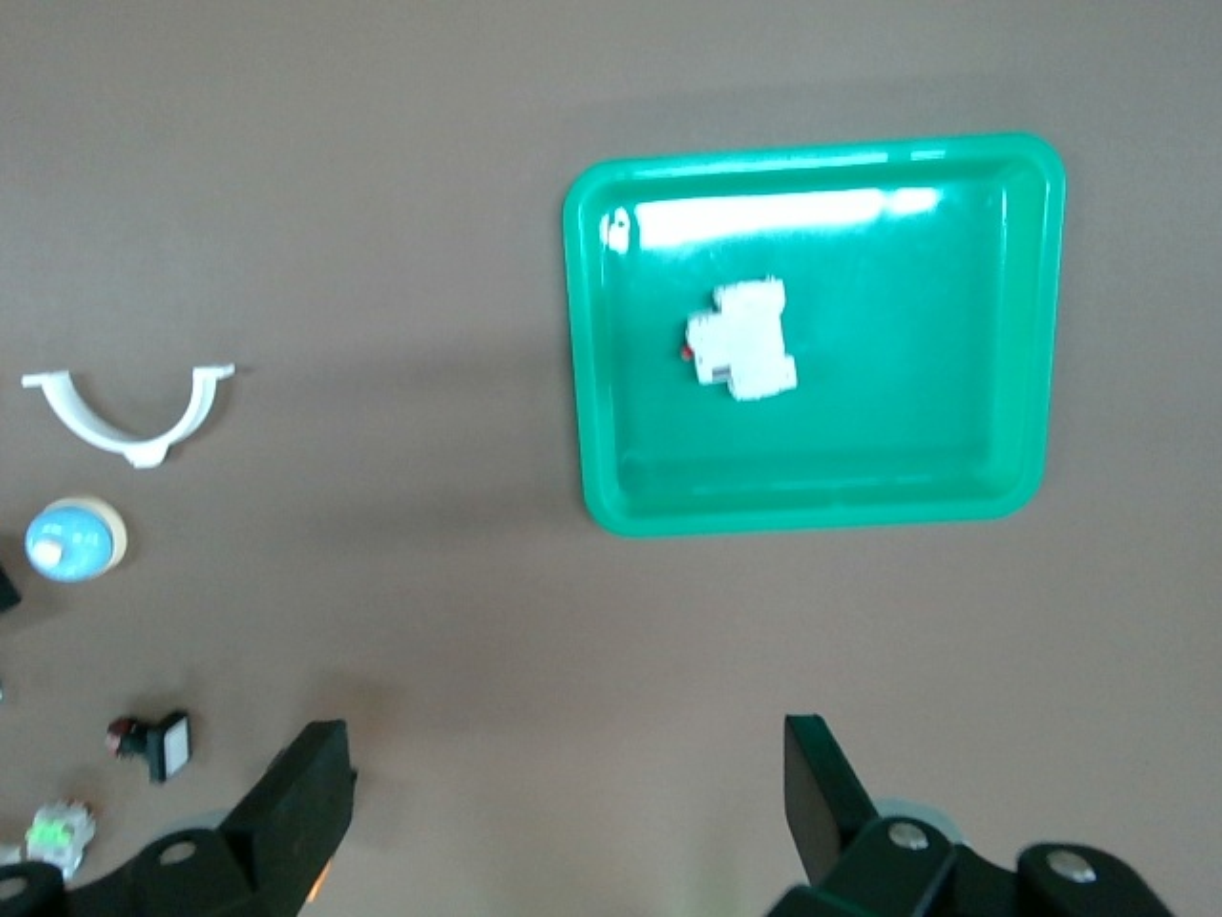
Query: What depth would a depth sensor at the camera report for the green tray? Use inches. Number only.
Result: 20.4
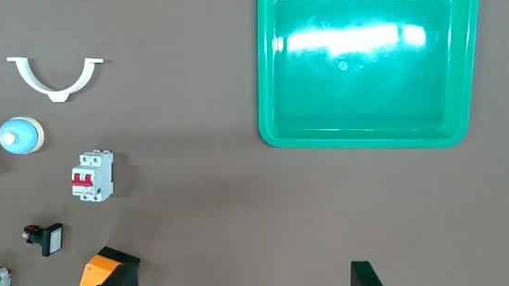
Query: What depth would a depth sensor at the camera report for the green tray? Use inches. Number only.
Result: 22.8
